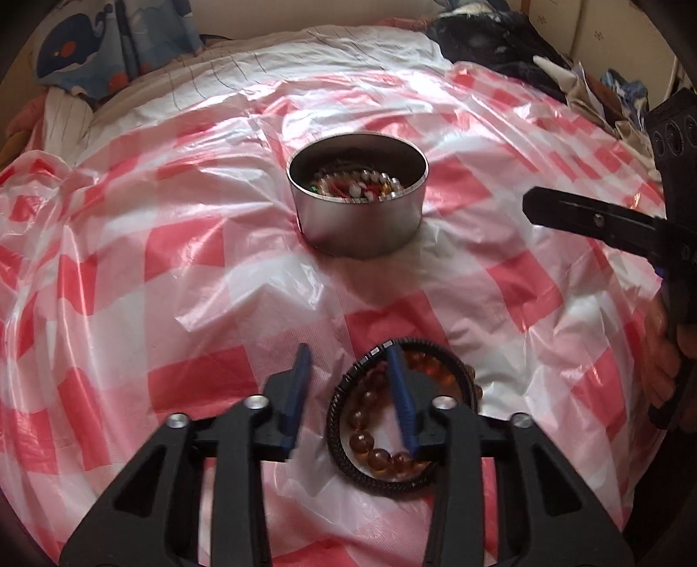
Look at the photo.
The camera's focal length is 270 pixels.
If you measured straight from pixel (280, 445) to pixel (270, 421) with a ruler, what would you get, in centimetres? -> Roughly 1.0 cm.
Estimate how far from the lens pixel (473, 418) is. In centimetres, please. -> Its depth is about 6.8 cm.
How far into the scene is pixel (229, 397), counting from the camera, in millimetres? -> Depth: 114 mm.
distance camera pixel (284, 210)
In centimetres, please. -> About 19.6 cm.
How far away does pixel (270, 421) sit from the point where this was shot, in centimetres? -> The depth is 7.4 cm.
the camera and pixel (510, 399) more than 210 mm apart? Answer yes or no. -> No
